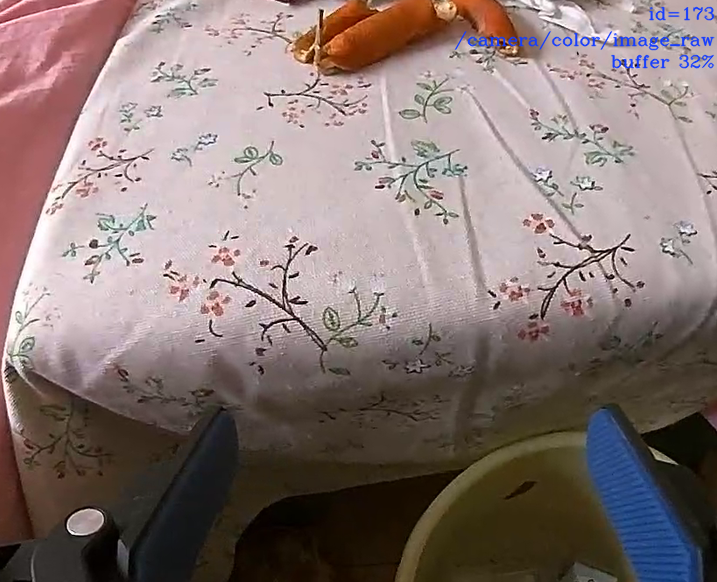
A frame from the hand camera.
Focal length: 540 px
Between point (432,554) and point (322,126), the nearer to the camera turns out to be point (322,126).
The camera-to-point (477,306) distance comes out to 179 millimeters.
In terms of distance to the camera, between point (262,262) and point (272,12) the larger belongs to point (272,12).
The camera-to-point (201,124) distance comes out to 249 millimeters.
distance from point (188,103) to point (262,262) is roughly 122 millimeters
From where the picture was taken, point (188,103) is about 260 millimeters away.
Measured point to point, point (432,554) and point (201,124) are 281 millimeters apart.
